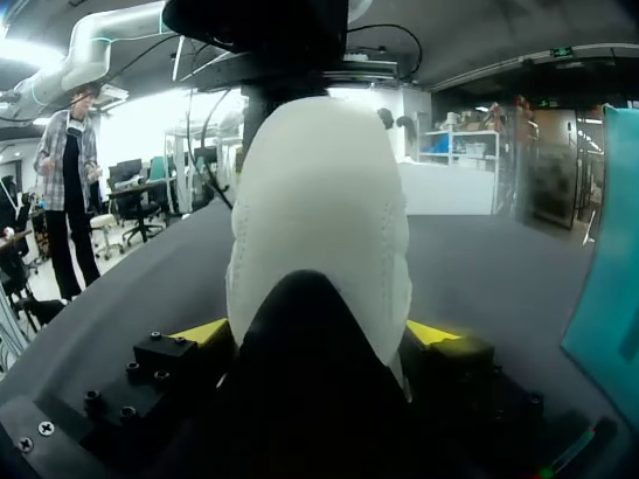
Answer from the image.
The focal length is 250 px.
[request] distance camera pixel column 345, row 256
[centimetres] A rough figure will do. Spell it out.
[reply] eight centimetres
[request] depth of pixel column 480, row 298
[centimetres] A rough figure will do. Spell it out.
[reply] seventeen centimetres
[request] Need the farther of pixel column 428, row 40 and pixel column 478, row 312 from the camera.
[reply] pixel column 428, row 40
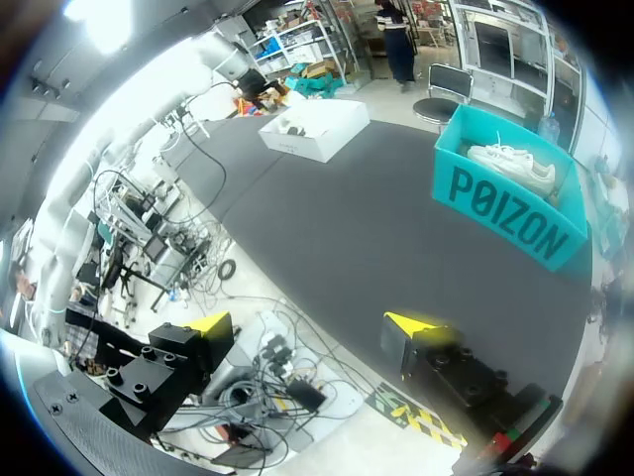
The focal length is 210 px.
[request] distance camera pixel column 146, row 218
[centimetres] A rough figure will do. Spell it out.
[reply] two hundred fifty-two centimetres
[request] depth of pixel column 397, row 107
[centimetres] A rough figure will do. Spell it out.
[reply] two hundred four centimetres
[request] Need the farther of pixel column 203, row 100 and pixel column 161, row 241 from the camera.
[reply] pixel column 203, row 100
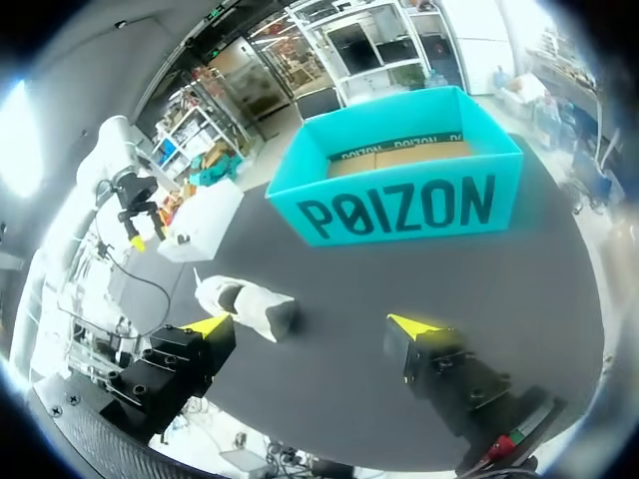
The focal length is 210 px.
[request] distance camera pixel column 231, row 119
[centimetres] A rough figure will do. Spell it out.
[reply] two hundred ninety-three centimetres
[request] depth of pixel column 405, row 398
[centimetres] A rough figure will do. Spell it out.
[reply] twenty-one centimetres
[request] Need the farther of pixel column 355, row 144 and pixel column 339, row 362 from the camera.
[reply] pixel column 355, row 144
